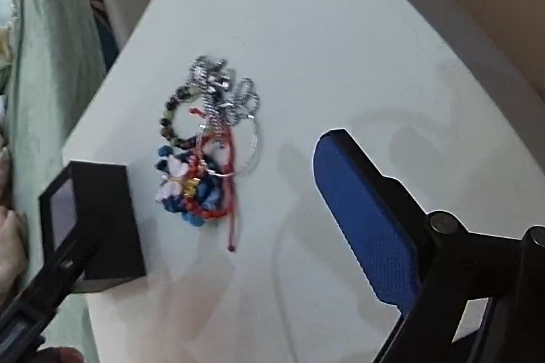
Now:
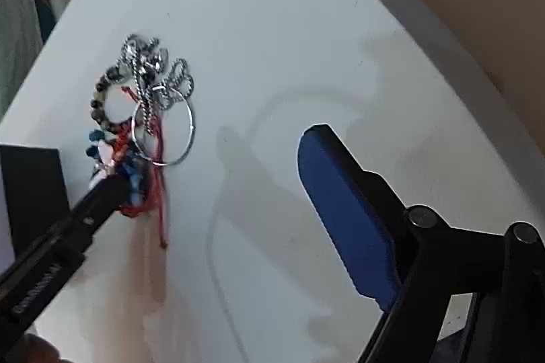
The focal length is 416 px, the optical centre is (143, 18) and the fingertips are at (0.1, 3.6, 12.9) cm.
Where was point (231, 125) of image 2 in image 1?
[292, 142]
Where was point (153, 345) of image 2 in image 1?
[203, 348]
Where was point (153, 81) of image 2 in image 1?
[221, 99]
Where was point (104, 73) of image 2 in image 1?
[174, 93]
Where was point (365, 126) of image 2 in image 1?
[412, 141]
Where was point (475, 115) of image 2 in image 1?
[518, 132]
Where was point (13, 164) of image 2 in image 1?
[83, 179]
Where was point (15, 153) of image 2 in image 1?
[84, 169]
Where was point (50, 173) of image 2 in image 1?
[118, 187]
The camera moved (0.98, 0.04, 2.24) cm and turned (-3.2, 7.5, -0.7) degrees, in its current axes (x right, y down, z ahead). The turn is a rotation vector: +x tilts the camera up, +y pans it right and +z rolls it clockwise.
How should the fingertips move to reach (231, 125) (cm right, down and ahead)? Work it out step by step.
Same point in image 1: (292, 142)
Lens distortion: too large to triangulate
Depth ≈ 21.5 cm
Right of the camera ≈ 4.7 cm
Down from the camera ≈ 5.8 cm
Offset = (right, down, depth) - fingertips = (4.7, 5.8, 21.5) - (0.1, 3.6, 12.9) = (4.6, 2.2, 8.6) cm
Between the fingers? no
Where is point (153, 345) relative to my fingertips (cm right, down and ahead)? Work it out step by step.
Same point in image 1: (203, 348)
Lens distortion: too large to triangulate
Depth ≈ 21.5 cm
Right of the camera ≈ 0.7 cm
Down from the camera ≈ 22.0 cm
Offset = (right, down, depth) - fingertips = (0.7, 22.0, 21.5) - (0.1, 3.6, 12.9) = (0.6, 18.4, 8.6) cm
Between the fingers? no
